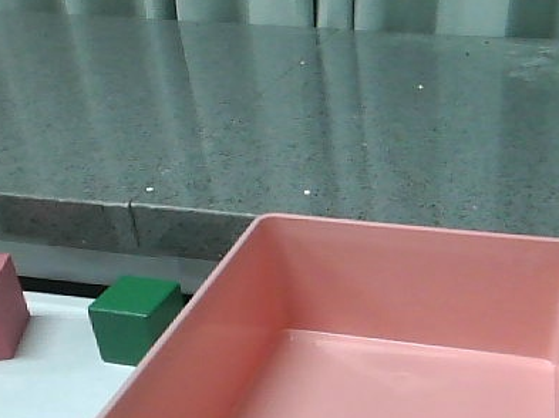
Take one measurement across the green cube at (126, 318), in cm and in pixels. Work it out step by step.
Actual span ≈ 6.8 cm
Endpoints: (99, 353), (157, 280)
Span in pixels = √((157 − 99)² + (353 − 280)²) = 93 px
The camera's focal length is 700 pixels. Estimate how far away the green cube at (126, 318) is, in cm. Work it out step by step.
Depth = focal length × actual span ÷ span in pixels = 700 × 6.8 ÷ 93 = 51.2 cm
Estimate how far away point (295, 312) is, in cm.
55.5
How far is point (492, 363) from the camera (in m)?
0.534
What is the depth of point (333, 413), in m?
0.484
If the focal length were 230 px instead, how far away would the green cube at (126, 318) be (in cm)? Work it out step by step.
Depth = focal length × actual span ÷ span in pixels = 230 × 6.8 ÷ 93 = 16.8 cm
